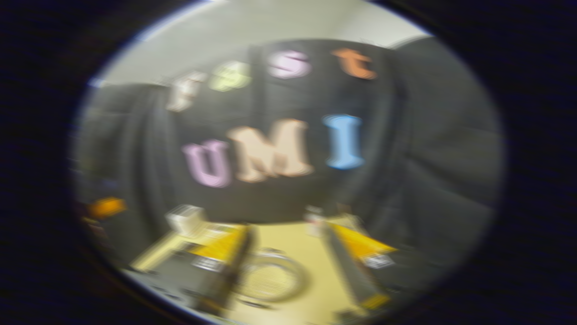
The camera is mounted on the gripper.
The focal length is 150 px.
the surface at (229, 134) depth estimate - 74.1 cm
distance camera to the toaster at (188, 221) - 65.8 cm
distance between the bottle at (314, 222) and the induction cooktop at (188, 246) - 68.0 cm
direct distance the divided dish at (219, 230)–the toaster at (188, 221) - 20.9 cm
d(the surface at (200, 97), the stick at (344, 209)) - 112.0 cm
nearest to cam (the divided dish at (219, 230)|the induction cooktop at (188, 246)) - the induction cooktop
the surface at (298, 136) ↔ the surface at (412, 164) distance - 71.8 cm
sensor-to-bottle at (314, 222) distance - 65.2 cm
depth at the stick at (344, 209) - 66.0 cm
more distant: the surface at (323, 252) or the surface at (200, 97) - the surface at (200, 97)
